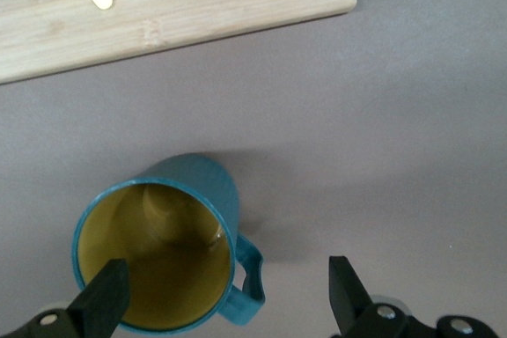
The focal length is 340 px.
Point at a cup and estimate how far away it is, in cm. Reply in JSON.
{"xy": [170, 220], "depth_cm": 25.9}
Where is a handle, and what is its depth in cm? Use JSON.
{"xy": [244, 302], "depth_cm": 17.9}
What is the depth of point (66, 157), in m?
0.261
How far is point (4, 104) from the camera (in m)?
0.259
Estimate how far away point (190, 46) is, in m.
0.250
